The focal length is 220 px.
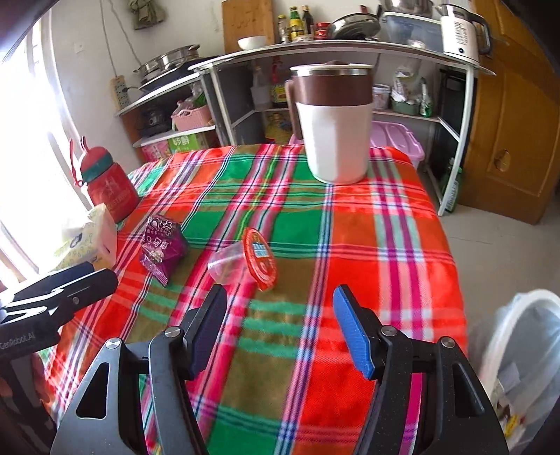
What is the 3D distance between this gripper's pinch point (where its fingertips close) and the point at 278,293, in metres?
0.027

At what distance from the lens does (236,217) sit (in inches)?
8.80

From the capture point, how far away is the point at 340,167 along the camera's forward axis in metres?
0.219

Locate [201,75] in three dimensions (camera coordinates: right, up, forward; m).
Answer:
(-0.308, 0.642, 0.646)

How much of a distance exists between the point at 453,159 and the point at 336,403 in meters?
1.039

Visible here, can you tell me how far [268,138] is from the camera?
115.8 cm

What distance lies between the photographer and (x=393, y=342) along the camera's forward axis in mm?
65

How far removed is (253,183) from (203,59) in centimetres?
99.1

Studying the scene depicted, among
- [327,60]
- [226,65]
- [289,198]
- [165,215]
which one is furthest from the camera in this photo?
[327,60]

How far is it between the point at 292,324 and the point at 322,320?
2.1cm

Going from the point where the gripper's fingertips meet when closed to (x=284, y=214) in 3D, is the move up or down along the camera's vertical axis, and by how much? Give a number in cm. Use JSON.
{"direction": "up", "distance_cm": 5.7}

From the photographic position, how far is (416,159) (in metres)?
0.617

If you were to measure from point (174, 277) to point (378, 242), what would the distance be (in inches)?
7.33

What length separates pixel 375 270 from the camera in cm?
15.4

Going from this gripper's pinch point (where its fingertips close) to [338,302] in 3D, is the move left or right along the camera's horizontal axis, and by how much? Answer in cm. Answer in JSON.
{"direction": "right", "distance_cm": 3.1}

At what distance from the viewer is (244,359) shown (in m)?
0.125

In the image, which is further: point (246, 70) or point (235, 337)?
point (246, 70)

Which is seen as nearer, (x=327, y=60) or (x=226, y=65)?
(x=226, y=65)

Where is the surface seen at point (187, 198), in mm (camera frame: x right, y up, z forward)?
(-122, 49, 268)

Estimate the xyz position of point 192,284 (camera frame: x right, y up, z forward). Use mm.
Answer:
(-75, -42, 174)

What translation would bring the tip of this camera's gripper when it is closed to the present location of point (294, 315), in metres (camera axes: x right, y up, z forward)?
(0.010, -0.018, 0.012)

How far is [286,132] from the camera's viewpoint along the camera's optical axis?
3.579 feet

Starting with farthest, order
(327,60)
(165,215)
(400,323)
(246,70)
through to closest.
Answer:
(246,70) > (327,60) > (165,215) > (400,323)

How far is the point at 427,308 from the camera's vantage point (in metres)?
0.122

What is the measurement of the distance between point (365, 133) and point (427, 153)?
1.146 m

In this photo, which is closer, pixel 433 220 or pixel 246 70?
pixel 433 220

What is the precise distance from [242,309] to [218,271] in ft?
0.110
